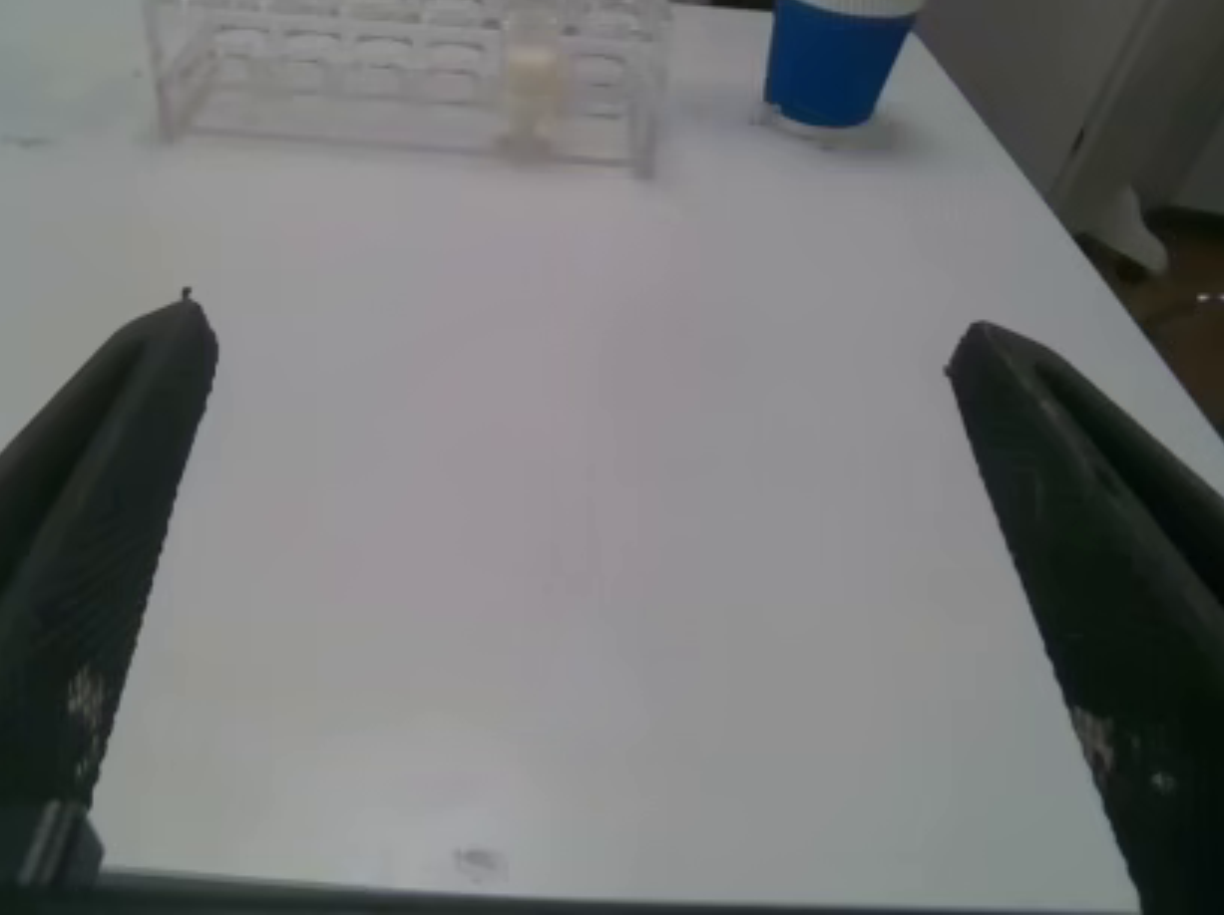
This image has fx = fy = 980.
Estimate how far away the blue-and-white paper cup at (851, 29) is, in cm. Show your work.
True span ≈ 6.3 cm
Endpoints: (775, 20), (906, 36)
Span in pixels = sqrt((906 - 775)^2 + (36 - 20)^2) = 132 px
Distance from the camera = focal length * true span / span in pixels = 980 * 6.3 / 132 = 46.8 cm
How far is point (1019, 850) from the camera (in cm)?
23.2
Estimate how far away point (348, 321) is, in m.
0.37
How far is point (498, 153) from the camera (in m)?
0.47
